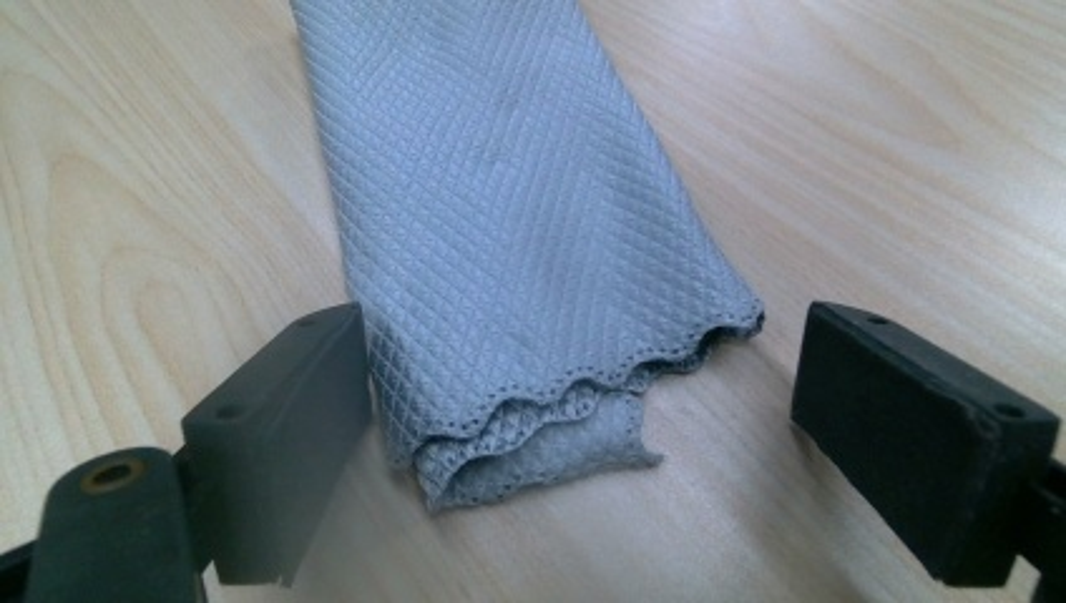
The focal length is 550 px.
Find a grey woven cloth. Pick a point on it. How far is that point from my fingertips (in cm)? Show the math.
Where the fingertips would meet: at (575, 332), depth ~ 11.2 cm
Grey woven cloth: at (546, 282), depth ~ 9.3 cm
Ahead = object depth - fingertip depth = 9.3 - 11.2 = -1.9 cm
Right of the fingertips ~ -0.6 cm
Down from the fingertips ~ -1.0 cm
Distance = sqrt(ahead**2 + right**2 + down**2) = sqrt((-1.9)**2 + (-0.6)**2 + (-1.0)**2) = 2.2 cm
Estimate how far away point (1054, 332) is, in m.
0.108
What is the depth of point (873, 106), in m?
0.140
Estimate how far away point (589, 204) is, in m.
0.110
